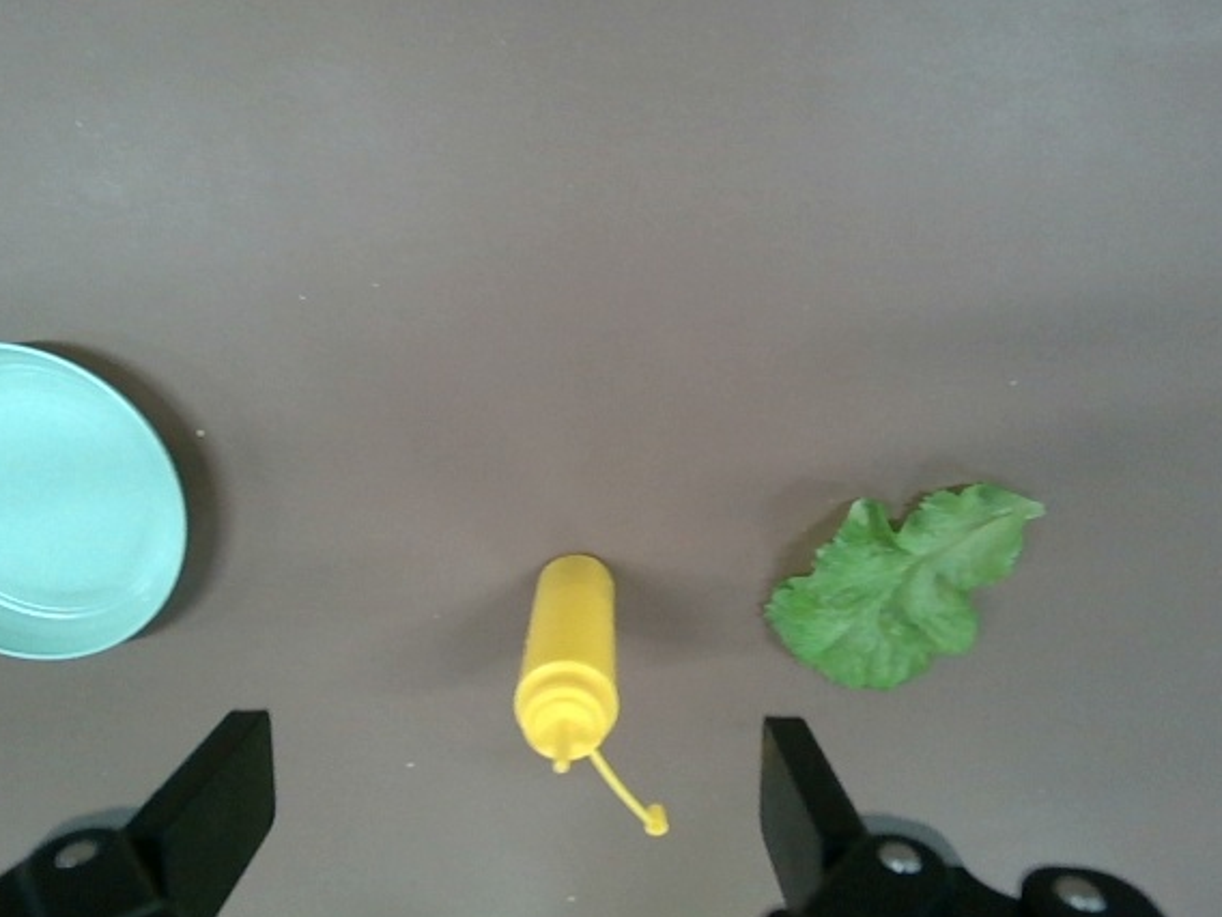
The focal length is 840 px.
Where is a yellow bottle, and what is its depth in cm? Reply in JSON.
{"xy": [566, 687], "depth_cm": 37.3}
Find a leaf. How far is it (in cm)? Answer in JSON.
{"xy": [883, 601], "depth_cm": 50.2}
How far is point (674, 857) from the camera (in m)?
0.568
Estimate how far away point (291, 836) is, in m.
0.572
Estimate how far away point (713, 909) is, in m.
0.578
